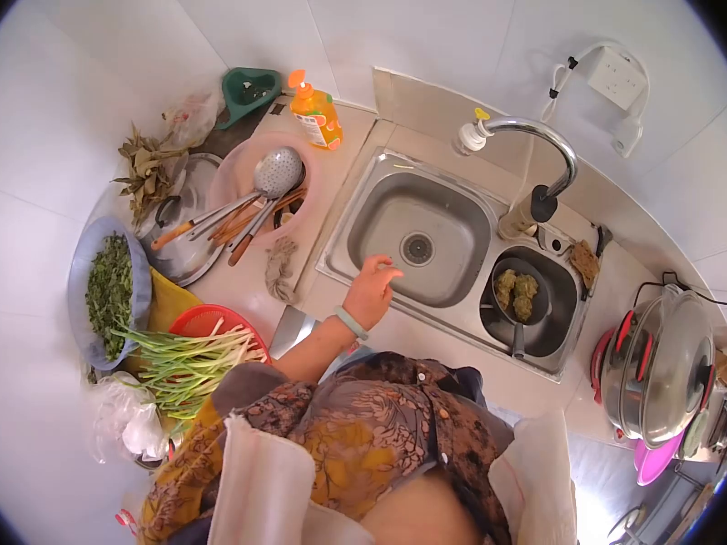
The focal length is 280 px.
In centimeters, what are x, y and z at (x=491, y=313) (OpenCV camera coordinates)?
(35.6, 11.4, 71.5)

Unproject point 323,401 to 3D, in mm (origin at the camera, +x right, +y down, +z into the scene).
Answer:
(-40, 132, 262)

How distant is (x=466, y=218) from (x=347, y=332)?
21.62 inches

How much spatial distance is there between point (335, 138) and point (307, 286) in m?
0.38

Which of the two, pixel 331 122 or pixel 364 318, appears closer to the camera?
pixel 364 318

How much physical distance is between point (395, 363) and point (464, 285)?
0.41 m

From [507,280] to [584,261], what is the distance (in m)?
0.24

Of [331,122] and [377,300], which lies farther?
[331,122]

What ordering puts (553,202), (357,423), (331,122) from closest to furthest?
(357,423), (553,202), (331,122)

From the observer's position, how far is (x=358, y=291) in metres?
0.44

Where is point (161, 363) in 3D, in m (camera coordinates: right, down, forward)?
(-0.522, 0.242, 0.560)

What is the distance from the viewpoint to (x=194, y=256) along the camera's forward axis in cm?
70.5

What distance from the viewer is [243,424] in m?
0.15

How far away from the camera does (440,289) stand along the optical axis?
0.77 metres

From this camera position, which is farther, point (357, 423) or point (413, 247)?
point (413, 247)

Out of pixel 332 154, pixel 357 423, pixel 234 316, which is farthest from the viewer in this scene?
pixel 332 154

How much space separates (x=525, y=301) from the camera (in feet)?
2.15

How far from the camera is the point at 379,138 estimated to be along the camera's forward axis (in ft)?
2.31

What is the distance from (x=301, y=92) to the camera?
496 mm

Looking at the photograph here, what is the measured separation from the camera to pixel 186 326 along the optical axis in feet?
2.09

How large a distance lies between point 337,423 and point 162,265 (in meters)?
0.76

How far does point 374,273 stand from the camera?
0.45 m

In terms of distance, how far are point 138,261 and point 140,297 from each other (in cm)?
9.8
